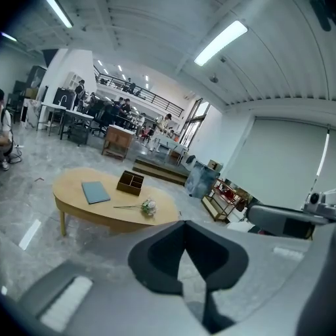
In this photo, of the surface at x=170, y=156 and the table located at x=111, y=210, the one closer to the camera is the table located at x=111, y=210.
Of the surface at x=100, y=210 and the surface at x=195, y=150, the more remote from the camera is the surface at x=195, y=150.
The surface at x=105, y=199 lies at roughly 0.6 metres from the camera.
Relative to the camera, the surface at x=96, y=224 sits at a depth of 0.6 metres.
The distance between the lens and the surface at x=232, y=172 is 2.1 metres.
